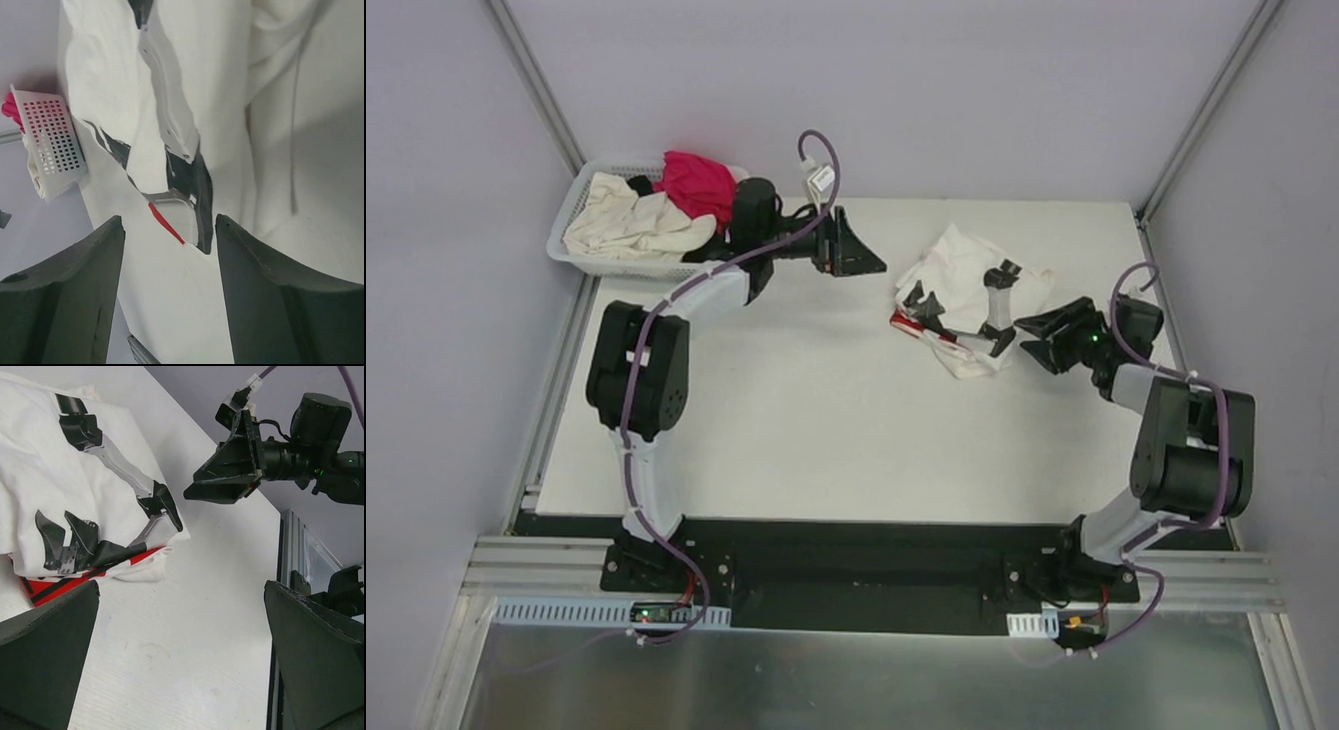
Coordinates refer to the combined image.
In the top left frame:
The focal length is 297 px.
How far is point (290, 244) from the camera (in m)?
0.192
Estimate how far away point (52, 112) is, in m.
0.659
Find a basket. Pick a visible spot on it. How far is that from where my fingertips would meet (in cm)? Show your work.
Where the fingertips would meet: pixel (170, 221), depth ~ 14.9 cm
Basket: pixel (51, 145), depth ~ 64.4 cm
Ahead = object depth - fingertip depth = 64.4 - 14.9 = 49.5 cm
Right of the fingertips ~ -26.5 cm
Down from the fingertips ~ -10.7 cm
Distance = sqrt(ahead**2 + right**2 + down**2) = sqrt(49.5**2 + (-26.5)**2 + (-10.7)**2) = 57.2 cm
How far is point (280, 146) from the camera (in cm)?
17.5
